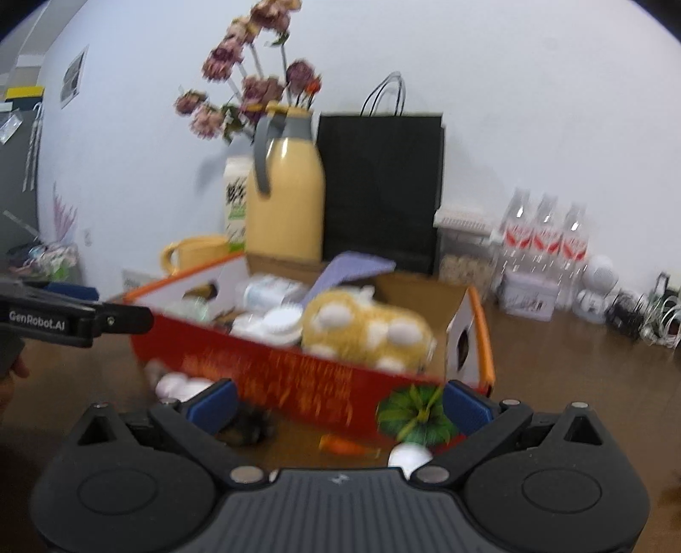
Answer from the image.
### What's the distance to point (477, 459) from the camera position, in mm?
61

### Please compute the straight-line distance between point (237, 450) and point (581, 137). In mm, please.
768

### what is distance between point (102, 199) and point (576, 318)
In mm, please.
1728

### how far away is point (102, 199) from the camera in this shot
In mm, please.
1079

